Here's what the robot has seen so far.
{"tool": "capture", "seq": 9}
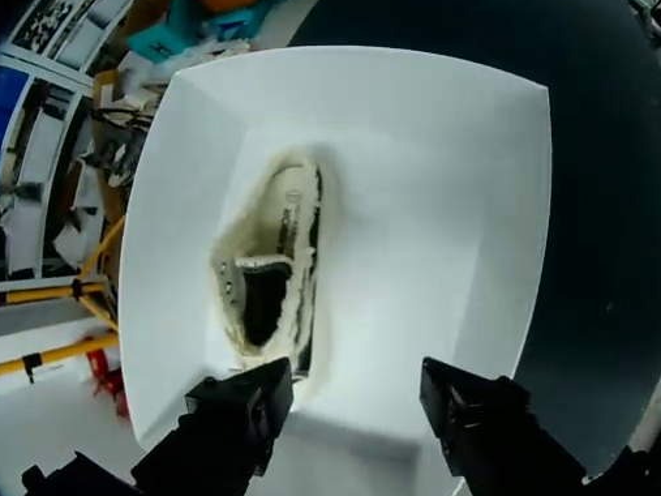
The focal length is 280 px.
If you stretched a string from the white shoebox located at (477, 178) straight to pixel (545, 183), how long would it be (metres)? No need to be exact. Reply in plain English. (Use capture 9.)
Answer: About 0.14 meters, straight-line.
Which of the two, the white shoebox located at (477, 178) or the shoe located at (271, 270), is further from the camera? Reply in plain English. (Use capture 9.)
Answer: The white shoebox lies farther out.
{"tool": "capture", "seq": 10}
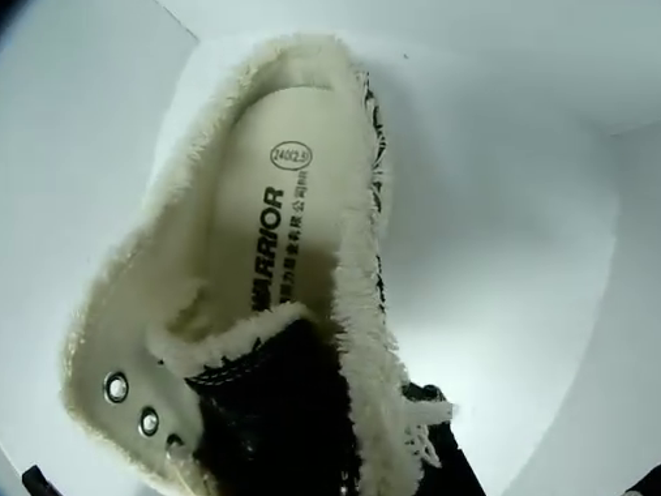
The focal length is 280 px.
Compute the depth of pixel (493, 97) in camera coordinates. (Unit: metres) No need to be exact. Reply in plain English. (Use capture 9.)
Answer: Around 0.14 meters.
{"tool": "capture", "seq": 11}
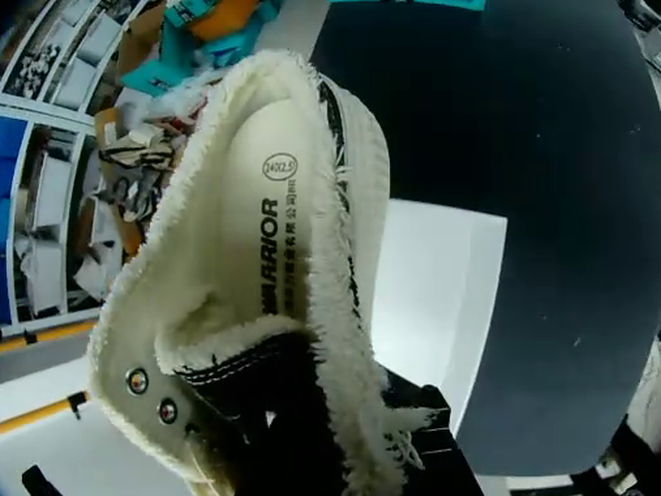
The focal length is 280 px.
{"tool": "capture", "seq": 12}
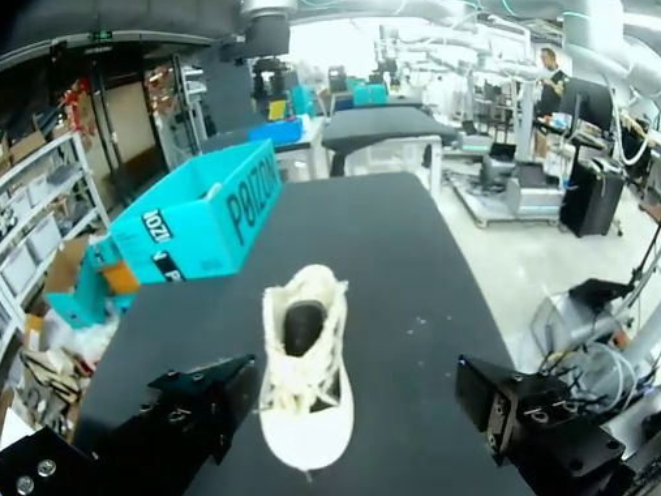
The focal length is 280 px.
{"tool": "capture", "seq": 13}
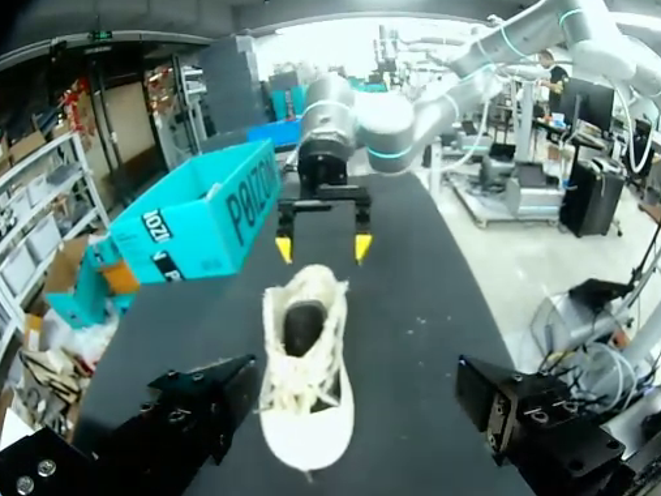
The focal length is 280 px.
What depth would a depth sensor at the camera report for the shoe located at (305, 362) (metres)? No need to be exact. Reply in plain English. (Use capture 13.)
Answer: It's about 0.23 meters away.
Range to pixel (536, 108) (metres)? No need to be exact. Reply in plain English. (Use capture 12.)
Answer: Roughly 1.52 meters.
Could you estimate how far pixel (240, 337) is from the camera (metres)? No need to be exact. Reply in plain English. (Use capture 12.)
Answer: Around 0.37 meters.
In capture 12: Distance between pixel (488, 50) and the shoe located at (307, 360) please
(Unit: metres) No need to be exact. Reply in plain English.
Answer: 1.65 meters or so.
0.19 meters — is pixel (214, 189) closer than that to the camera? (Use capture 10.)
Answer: Yes.
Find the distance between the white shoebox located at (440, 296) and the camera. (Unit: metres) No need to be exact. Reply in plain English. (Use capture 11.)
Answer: I'd estimate 0.32 meters.
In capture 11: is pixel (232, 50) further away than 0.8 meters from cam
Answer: Yes.
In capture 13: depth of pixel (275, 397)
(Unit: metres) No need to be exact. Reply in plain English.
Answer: It's 0.23 meters away.
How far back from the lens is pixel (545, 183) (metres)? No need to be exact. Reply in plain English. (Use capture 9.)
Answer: Approximately 0.11 meters.
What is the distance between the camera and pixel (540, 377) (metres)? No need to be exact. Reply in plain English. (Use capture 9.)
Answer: About 0.21 meters.
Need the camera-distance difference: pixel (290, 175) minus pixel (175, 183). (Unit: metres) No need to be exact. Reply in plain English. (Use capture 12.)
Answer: Pixel (290, 175) sits 0.83 meters further back.
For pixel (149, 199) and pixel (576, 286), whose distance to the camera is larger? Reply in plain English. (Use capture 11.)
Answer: Pixel (149, 199) is deeper.
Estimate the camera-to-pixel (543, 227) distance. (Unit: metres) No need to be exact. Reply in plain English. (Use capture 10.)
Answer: Maybe 0.11 meters.
